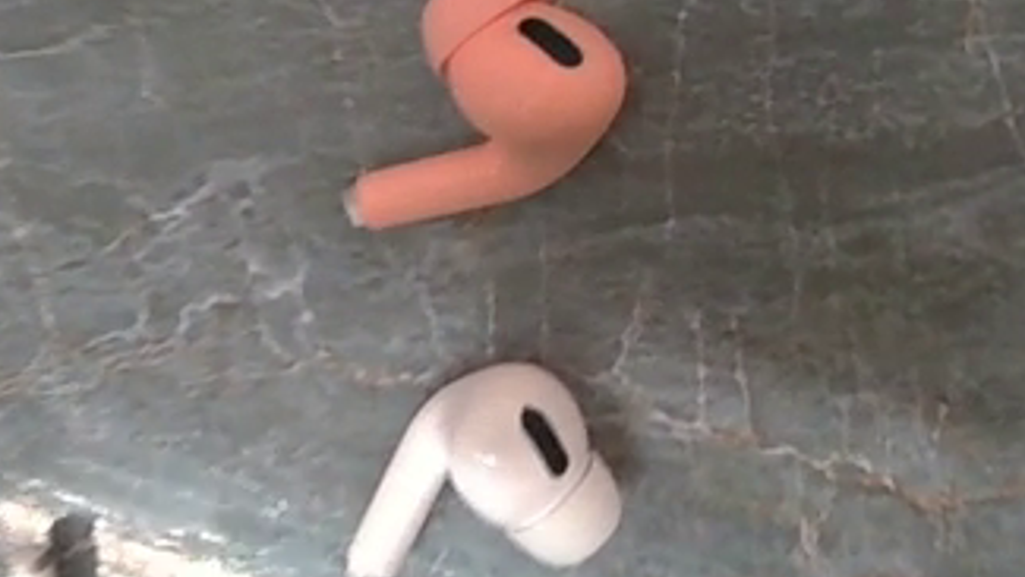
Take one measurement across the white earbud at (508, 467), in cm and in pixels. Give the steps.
Physical size ~ 2.5 cm
Edges: (380, 480), (603, 458)
Size in the image = sqrt((603 - 380)**2 + (480 - 458)**2) = 224 px
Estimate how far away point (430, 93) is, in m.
0.131
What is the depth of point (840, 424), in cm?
12.5
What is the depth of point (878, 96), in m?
0.118
